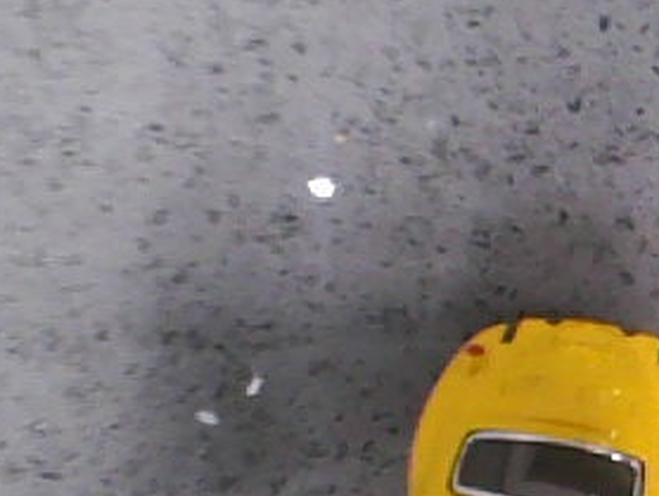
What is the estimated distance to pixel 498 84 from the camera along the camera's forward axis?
0.192m

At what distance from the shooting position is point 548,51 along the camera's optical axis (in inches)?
7.43

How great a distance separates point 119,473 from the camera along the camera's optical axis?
21.4 cm

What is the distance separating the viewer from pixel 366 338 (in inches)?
7.79

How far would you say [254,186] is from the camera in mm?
207

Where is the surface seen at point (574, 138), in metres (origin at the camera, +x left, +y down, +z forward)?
(-0.040, -0.018, 0.186)

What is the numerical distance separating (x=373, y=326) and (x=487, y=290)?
0.068ft

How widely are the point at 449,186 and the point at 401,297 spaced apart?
20mm

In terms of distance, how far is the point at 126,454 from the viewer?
213 mm

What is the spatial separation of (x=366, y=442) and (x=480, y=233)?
40 mm

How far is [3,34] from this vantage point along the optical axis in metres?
0.227

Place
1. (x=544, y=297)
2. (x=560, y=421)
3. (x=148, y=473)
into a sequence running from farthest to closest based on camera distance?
1. (x=148, y=473)
2. (x=544, y=297)
3. (x=560, y=421)

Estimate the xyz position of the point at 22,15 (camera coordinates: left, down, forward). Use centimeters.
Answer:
(5.5, -4.2, 22.6)

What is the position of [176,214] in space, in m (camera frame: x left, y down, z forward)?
(0.027, -0.006, 0.212)

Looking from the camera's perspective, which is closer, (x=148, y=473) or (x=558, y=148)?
(x=558, y=148)

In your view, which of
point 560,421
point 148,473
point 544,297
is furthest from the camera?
point 148,473

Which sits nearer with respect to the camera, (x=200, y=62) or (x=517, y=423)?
(x=517, y=423)

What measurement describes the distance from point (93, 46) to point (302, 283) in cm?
5.8

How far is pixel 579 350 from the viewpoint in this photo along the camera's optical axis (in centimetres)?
16.7

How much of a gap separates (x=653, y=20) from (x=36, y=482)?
0.445 feet

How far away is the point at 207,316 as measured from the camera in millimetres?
209

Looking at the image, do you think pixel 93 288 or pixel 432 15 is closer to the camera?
pixel 432 15
